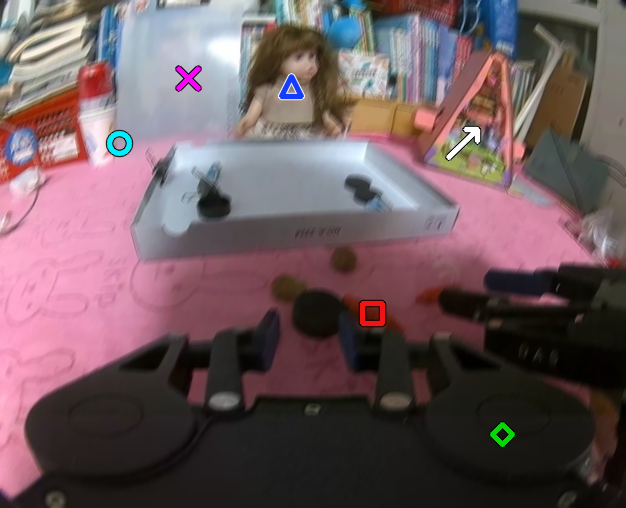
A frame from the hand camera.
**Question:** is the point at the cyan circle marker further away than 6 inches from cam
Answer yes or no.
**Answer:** yes

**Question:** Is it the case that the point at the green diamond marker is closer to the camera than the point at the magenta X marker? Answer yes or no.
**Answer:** yes

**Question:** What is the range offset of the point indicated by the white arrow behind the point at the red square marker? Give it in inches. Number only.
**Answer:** 9.6

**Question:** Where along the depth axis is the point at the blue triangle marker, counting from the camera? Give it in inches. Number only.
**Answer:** 17.1

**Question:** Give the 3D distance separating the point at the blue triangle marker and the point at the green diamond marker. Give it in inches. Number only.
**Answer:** 19.9

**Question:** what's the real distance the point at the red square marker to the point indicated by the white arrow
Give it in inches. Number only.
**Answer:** 17.1

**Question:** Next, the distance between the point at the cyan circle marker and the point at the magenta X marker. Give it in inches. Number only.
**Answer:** 6.3

